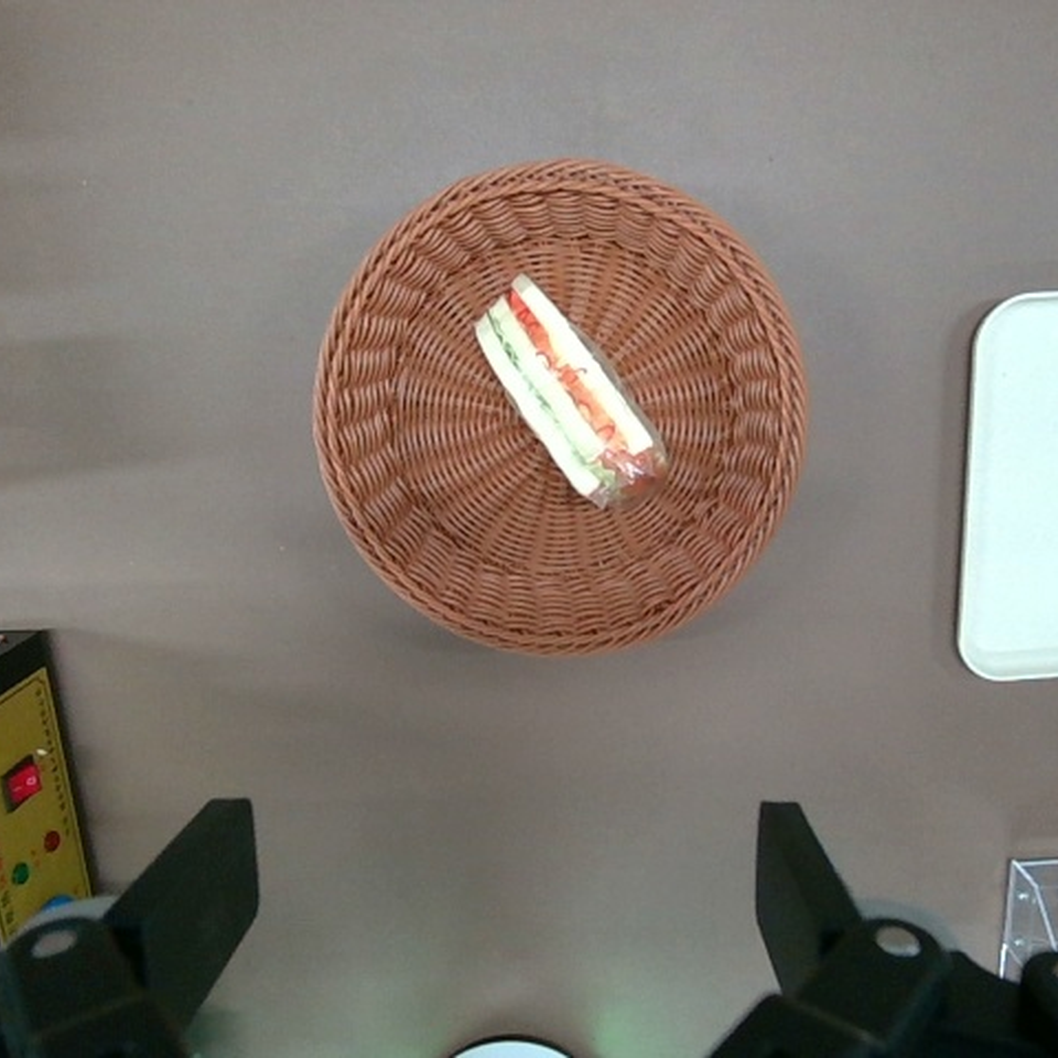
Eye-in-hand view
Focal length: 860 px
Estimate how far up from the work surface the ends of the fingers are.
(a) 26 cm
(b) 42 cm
(b) 42 cm
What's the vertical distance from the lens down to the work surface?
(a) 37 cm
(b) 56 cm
(b) 56 cm
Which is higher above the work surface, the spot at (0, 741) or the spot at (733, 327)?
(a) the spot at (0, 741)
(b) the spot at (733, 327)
(a) the spot at (0, 741)
